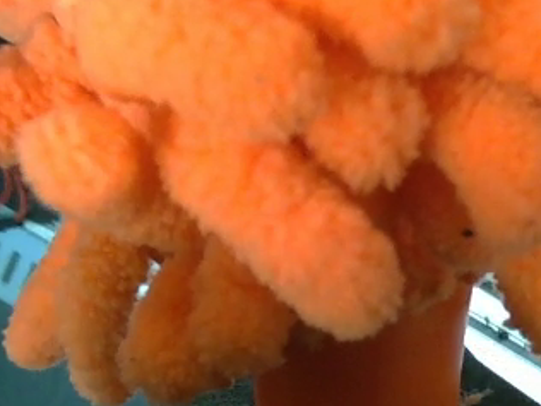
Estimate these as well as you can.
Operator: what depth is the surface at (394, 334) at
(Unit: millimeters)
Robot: 72
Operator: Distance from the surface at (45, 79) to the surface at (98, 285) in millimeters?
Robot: 23
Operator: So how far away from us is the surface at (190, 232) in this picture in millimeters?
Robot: 66
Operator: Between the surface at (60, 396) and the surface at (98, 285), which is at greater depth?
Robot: surface at (60, 396)
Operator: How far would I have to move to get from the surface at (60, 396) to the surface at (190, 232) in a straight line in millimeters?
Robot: 323
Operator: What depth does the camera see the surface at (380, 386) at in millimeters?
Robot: 74
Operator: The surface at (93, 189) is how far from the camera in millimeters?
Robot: 60
